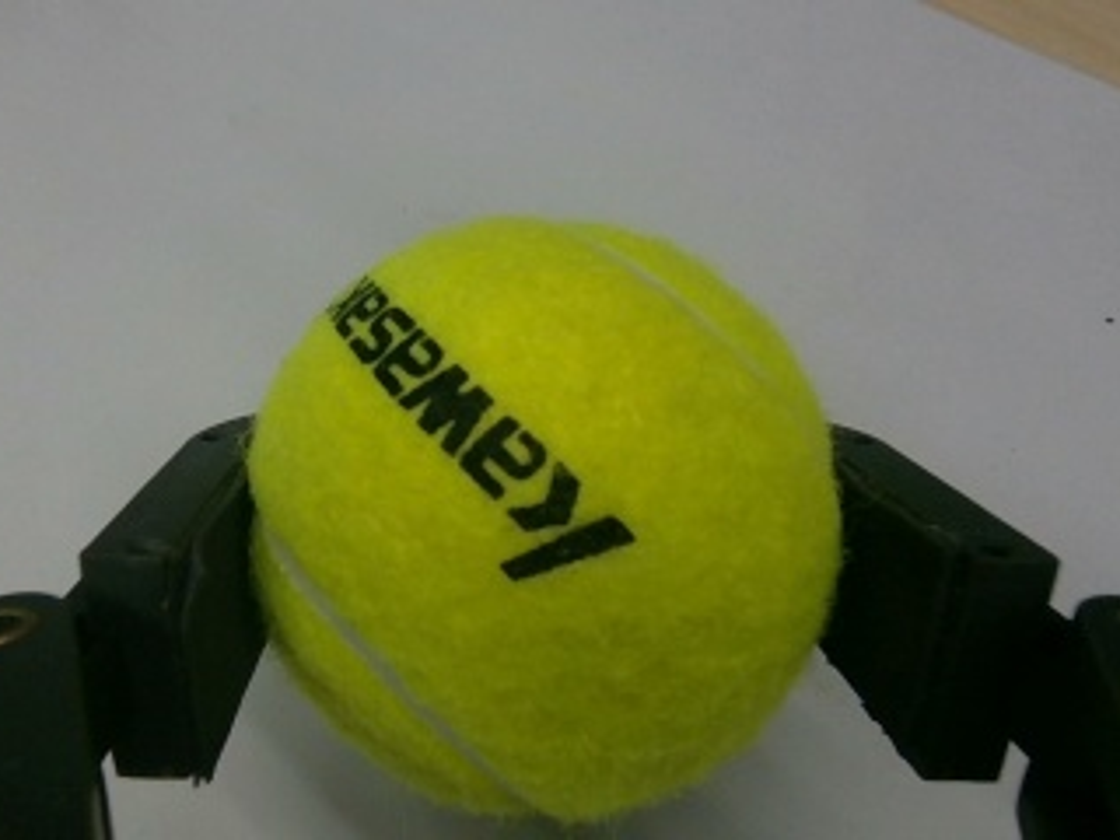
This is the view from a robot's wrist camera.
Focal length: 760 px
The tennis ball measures 2.3 in across.
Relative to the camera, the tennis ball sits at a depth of 2.5 in.
